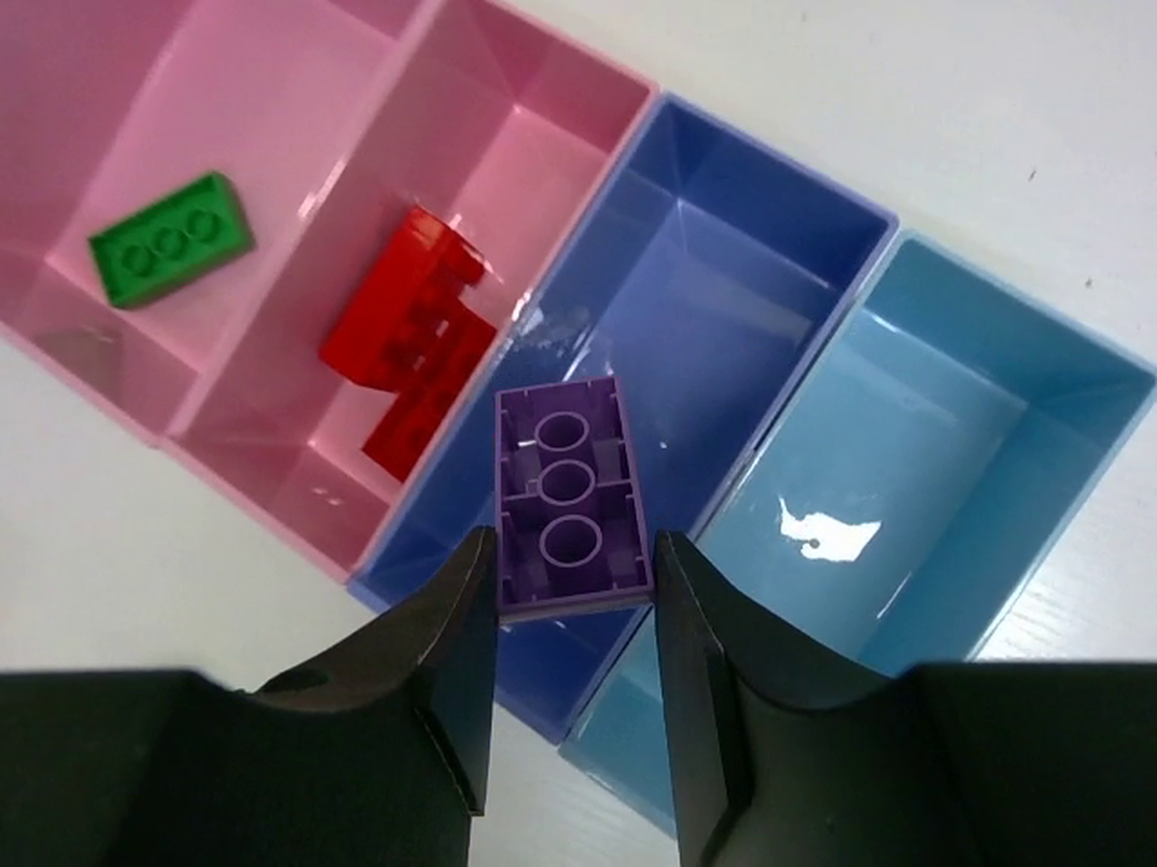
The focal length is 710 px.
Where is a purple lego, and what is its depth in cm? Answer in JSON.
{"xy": [570, 492], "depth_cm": 15.9}
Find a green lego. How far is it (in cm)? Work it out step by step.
Location: (172, 239)
Opposite edges: (101, 279), (241, 204)
Size in the image = sqrt((241 - 101)^2 + (279 - 204)^2) = 159 px
True size: about 6.6 cm
Depth = focal length * true size / size in the image = 710 * 6.6 / 159 = 29.5 cm
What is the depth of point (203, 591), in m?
0.288
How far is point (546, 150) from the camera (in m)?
0.269
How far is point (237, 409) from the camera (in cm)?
23.2
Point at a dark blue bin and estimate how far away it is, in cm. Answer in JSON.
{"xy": [724, 235], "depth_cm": 25.8}
